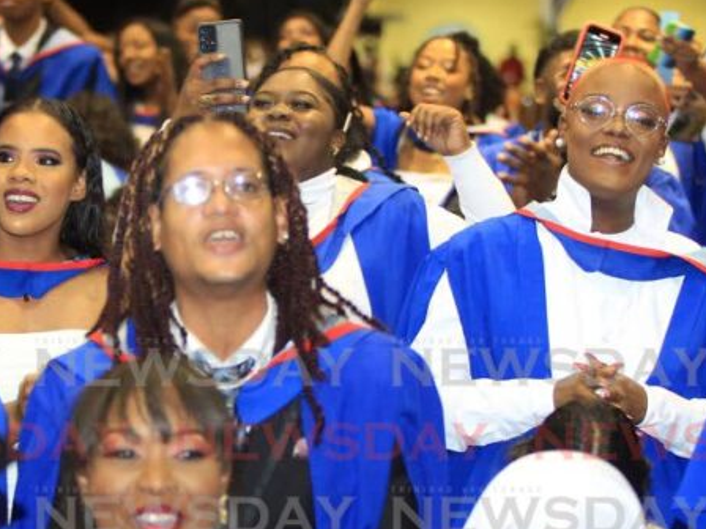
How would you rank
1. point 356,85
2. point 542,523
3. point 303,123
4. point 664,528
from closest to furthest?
1. point 542,523
2. point 664,528
3. point 303,123
4. point 356,85

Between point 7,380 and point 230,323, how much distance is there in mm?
1025

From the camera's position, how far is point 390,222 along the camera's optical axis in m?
5.78

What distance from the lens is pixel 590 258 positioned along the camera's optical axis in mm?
5186

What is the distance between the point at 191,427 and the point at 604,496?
735 mm

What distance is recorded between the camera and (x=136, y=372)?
12.7 feet

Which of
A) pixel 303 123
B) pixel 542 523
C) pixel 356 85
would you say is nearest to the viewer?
pixel 542 523

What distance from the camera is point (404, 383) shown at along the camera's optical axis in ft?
14.2

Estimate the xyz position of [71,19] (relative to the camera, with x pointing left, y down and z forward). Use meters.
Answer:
(1.43, -1.24, 10.96)

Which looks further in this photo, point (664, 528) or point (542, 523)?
point (664, 528)

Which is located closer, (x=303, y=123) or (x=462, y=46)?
(x=303, y=123)

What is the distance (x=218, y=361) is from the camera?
168 inches

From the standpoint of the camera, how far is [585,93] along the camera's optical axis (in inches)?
209

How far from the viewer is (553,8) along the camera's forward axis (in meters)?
27.2

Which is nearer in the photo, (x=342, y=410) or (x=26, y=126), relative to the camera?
(x=342, y=410)

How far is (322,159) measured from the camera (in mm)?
5906

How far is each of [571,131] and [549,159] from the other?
116 cm

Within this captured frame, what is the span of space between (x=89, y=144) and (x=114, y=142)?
2301mm

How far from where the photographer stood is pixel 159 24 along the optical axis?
36.4 ft

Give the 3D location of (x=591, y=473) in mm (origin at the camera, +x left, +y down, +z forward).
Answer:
(-420, 368, 3830)

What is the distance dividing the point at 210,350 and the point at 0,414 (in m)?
0.44

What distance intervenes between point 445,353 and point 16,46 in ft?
17.5

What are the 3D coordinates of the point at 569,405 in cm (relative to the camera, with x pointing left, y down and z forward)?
(-47, 31, 474)
